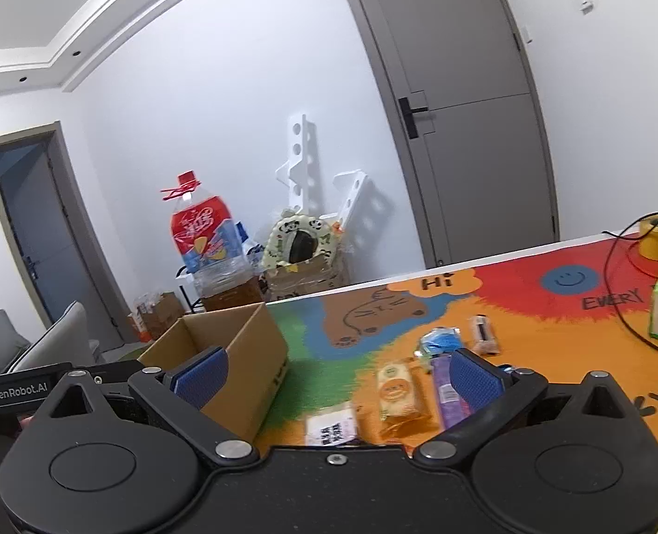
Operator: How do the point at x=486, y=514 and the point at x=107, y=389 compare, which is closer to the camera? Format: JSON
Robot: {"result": "point at x=486, y=514"}
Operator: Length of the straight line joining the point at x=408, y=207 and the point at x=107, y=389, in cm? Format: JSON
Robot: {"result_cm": 199.0}
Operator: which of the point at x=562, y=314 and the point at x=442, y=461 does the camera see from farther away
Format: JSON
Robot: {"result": "point at x=562, y=314"}
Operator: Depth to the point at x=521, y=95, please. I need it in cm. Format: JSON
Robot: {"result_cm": 154.1}
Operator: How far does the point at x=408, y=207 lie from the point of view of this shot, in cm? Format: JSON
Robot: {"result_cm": 196.1}
